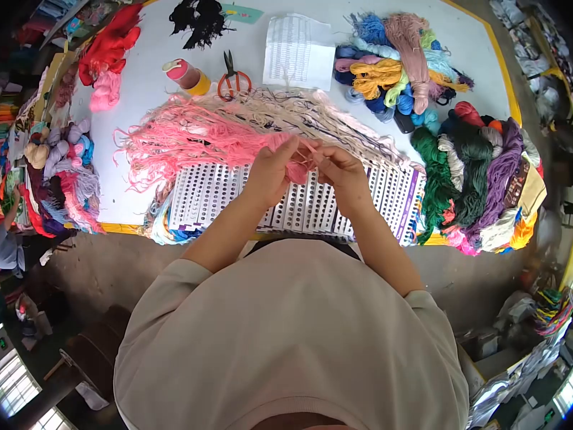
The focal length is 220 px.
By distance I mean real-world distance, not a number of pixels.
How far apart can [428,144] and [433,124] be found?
9.1cm

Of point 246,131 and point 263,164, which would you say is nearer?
point 263,164

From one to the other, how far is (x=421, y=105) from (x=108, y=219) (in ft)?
4.24

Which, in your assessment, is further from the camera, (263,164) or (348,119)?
(348,119)

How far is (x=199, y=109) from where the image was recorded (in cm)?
61.0

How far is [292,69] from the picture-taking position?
0.58m

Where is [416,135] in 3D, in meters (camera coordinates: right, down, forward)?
(0.422, -0.265, 0.593)

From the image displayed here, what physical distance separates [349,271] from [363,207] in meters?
0.10

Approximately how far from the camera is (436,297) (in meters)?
1.54

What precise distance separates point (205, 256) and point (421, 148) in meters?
0.65

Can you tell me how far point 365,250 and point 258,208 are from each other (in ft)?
0.61

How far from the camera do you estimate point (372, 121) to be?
2.013 ft

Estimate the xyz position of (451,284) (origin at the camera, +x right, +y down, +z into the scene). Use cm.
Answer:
(146.1, 60.0, 146.7)

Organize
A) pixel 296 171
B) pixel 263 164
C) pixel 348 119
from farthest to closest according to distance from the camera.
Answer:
pixel 348 119, pixel 296 171, pixel 263 164

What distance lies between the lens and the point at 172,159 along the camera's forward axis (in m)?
0.67

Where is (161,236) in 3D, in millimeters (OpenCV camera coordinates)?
(-436, 70, 677)

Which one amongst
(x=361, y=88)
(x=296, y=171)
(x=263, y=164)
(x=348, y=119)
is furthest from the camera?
(x=348, y=119)

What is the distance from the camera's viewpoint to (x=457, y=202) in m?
0.53

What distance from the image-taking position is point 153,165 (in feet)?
2.23

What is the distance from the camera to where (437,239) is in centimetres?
65.8

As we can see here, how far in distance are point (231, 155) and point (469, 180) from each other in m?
0.72

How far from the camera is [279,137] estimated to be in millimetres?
338

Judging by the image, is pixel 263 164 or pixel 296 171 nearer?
pixel 263 164
